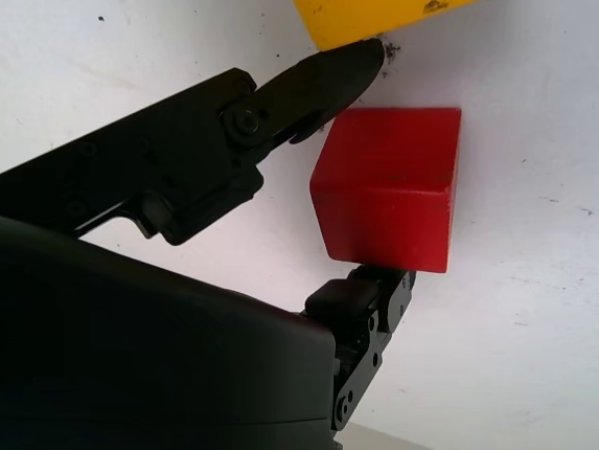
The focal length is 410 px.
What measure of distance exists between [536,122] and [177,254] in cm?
26.9

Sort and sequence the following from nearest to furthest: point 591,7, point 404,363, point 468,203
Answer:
point 591,7 → point 468,203 → point 404,363

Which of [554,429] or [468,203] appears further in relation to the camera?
[554,429]

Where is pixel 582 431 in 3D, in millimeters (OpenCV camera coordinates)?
(250, 182, 358)

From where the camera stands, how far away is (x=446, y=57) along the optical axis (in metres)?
0.143

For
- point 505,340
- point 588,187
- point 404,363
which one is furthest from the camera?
point 404,363

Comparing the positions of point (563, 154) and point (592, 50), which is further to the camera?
point (563, 154)

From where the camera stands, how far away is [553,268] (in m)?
0.209

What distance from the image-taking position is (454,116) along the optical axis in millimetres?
152

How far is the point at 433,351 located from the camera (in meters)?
0.325

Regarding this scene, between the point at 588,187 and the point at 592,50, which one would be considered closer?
the point at 592,50

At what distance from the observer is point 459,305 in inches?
10.36

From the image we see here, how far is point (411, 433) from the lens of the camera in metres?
0.532

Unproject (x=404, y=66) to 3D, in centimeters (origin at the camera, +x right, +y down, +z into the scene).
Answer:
(3.8, -5.8, 15.1)

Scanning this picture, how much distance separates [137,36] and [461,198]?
16.3 cm

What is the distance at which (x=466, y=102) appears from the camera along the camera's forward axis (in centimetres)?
15.4

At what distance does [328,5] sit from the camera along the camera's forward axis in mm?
91

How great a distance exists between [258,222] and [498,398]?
0.892 feet

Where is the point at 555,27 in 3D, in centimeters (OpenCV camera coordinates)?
(7.9, -6.1, 12.6)

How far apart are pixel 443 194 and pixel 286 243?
0.154m

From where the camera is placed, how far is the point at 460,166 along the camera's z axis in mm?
178

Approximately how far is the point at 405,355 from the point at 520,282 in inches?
5.85

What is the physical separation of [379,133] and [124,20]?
0.390 feet
